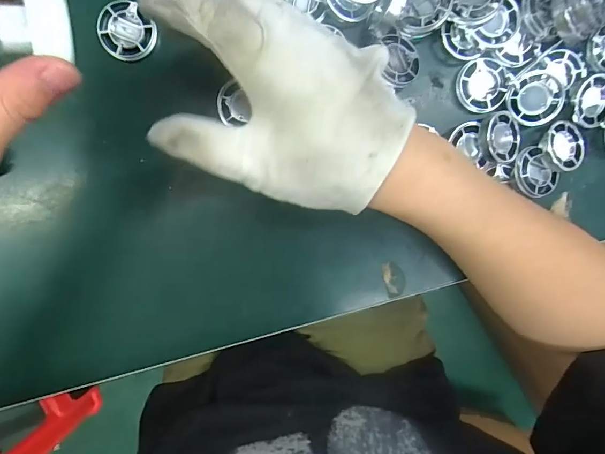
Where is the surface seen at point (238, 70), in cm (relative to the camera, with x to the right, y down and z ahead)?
(-2.9, -7.2, 18.9)

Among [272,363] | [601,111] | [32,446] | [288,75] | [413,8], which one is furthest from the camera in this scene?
[32,446]

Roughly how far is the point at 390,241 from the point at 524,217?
9.9 cm

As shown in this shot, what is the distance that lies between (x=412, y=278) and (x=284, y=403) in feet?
0.59

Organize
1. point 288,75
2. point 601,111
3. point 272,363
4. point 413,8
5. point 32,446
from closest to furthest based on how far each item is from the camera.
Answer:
1. point 288,75
2. point 413,8
3. point 601,111
4. point 272,363
5. point 32,446

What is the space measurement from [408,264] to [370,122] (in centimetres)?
15.7

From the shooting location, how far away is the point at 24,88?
168mm

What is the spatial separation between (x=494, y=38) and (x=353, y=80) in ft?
0.56

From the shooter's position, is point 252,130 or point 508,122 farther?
point 508,122

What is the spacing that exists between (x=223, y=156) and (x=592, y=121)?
0.976 feet

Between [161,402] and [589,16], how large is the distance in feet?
1.74

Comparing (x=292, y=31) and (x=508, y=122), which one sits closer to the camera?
(x=292, y=31)

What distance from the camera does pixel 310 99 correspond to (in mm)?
188

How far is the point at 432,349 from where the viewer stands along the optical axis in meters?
0.48

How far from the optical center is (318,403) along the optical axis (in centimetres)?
38.9

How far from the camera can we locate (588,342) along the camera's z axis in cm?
28.8

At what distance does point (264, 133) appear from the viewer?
7.84 inches

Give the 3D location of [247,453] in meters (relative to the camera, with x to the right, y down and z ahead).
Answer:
(-0.049, 0.202, 0.365)

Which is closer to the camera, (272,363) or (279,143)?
(279,143)

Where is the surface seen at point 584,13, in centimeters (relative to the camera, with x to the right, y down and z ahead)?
(20.3, -15.3, 29.5)

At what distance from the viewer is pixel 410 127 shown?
0.698ft

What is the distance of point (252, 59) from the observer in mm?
184

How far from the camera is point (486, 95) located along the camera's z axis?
313 mm
